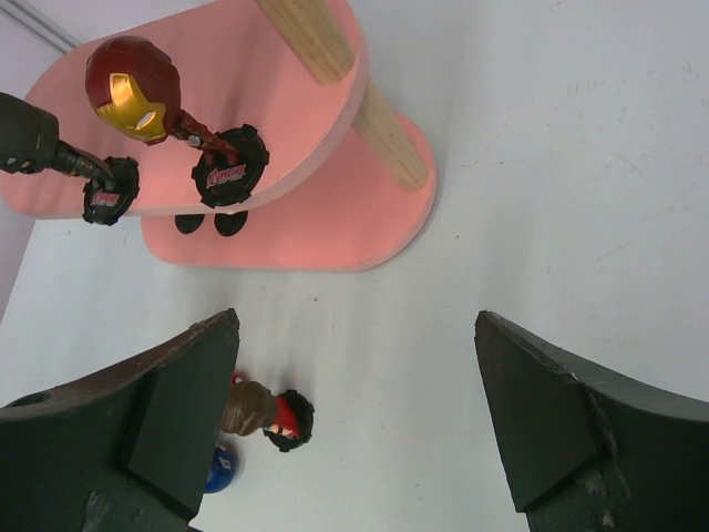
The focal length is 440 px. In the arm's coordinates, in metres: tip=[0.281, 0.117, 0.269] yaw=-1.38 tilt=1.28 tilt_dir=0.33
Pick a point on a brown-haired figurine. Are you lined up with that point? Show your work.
Brown-haired figurine: pixel (284, 416)
Where the gripper would land, going straight down: (486, 383)
Error right in the picture ≈ -0.180 m
Error up in the picture ≈ -0.023 m
Picture right, in the arm's axes = (cos(yaw), sin(yaw)) = (cos(-1.38), sin(-1.38)) = (0.190, -0.982)
Picture up, in the arm's axes = (-sin(yaw), cos(yaw)) = (0.982, 0.190)
Move = error right * picture right + error up * picture up = -0.180 * (0.190, -0.982) + (-0.023) * (0.982, 0.190) = (-0.057, 0.172) m
New position = tip + move = (0.281, 0.117) + (-0.057, 0.172) = (0.224, 0.289) m
Length of the move = sqrt((-0.057)^2 + 0.172^2) = 0.181 m
Lined up (within 0.02 m)? 0.181 >= 0.02, so no
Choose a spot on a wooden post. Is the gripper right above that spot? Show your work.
Wooden post: pixel (306, 24)
Where the gripper would land, going straight down: (486, 383)
Error right in the picture ≈ -0.032 m
Error up in the picture ≈ 0.164 m
Picture right, in the arm's axes = (cos(yaw), sin(yaw)) = (cos(-1.38), sin(-1.38)) = (0.190, -0.982)
Picture up, in the arm's axes = (-sin(yaw), cos(yaw)) = (0.982, 0.190)
Move = error right * picture right + error up * picture up = -0.032 * (0.190, -0.982) + 0.164 * (0.982, 0.190) = (0.155, 0.063) m
New position = tip + move = (0.281, 0.117) + (0.155, 0.063) = (0.436, 0.180) m
Length of the move = sqrt(0.155^2 + 0.063^2) = 0.167 m
Lined up (within 0.02 m)? 0.167 >= 0.02, so no
